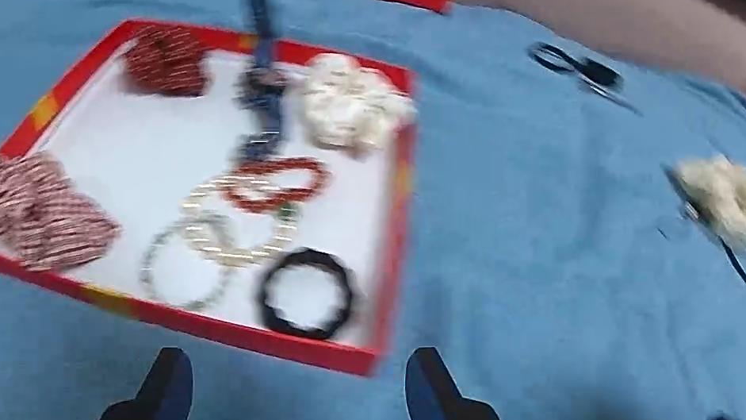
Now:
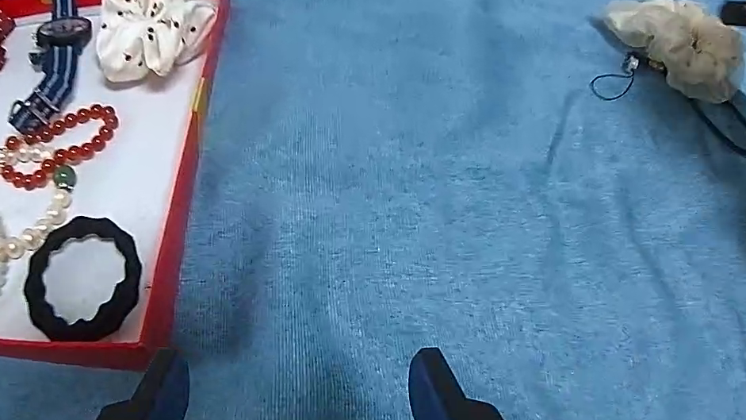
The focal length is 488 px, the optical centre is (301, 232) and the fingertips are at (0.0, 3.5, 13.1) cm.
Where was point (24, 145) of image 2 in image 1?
[242, 173]
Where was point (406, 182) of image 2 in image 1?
[533, 276]
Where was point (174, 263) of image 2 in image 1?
[392, 302]
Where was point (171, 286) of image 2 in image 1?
[385, 317]
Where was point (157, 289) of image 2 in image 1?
[380, 318]
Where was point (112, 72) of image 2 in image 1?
[325, 134]
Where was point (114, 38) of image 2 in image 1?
[331, 106]
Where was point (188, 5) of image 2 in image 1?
[394, 98]
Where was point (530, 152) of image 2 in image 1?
[615, 270]
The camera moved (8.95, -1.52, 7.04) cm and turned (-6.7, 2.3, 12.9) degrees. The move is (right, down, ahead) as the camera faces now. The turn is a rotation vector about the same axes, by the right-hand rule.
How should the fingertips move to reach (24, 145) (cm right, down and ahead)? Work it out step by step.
In image 1: (242, 173)
Lens distortion: too large to triangulate
Estimated depth ≈ 22.9 cm
Right of the camera ≈ -14.8 cm
Down from the camera ≈ -4.7 cm
Offset = (right, down, depth) − fingertips = (-14.8, -4.7, 22.9) − (0.0, 3.5, 13.1) = (-14.8, -8.2, 9.8) cm
Between the fingers? no
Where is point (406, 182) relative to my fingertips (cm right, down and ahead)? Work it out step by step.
In image 1: (533, 276)
Lens distortion: too large to triangulate
Estimated depth ≈ 22.7 cm
Right of the camera = (x − centre x) × depth ÷ focal length = (406 − 301) × 22.7 ÷ 488 = 4.9 cm
Down from the camera = (y − centre y) × depth ÷ focal length = (182 − 232) × 22.7 ÷ 488 = -2.3 cm
Offset = (right, down, depth) − fingertips = (4.9, -2.3, 22.7) − (0.0, 3.5, 13.1) = (4.9, -5.8, 9.6) cm
Between the fingers? no
